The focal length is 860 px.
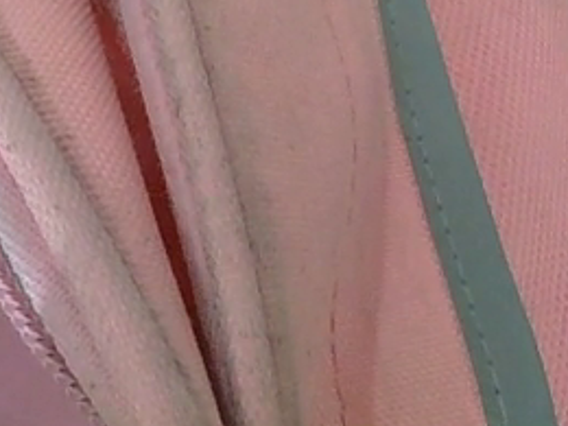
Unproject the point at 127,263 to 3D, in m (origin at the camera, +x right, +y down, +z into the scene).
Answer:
(-0.014, 0.005, 0.077)

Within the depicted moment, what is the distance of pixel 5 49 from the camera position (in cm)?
8.0

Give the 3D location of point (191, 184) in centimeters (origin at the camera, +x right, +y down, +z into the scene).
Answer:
(-0.9, -0.3, 8.2)

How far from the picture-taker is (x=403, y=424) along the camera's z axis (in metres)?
0.14

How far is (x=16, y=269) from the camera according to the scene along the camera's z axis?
0.07m

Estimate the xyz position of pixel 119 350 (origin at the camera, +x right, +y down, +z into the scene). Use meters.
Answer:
(-0.014, 0.012, 0.072)

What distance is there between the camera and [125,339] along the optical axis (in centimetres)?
7.2

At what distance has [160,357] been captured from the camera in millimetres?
73

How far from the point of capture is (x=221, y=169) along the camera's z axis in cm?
8.4

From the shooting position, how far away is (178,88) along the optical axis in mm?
84

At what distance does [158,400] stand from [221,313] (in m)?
0.01

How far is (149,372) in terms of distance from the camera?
0.07 metres

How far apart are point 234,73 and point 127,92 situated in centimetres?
1.5

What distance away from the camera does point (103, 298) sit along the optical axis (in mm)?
73
